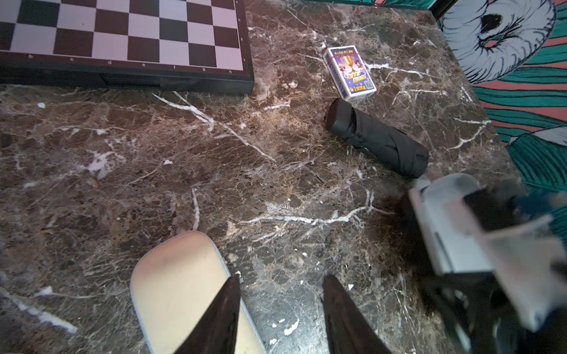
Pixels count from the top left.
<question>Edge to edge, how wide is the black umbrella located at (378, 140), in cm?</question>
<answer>5.0 cm</answer>
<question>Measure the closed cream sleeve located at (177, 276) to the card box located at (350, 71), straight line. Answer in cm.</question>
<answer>35.9 cm</answer>
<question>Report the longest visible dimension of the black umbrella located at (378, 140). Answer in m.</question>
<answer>0.169 m</answer>
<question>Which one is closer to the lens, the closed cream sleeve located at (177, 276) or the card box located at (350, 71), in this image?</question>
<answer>the closed cream sleeve</answer>
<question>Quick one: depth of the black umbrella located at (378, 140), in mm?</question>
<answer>282 mm</answer>
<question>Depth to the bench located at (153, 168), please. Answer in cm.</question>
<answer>22.6 cm</answer>
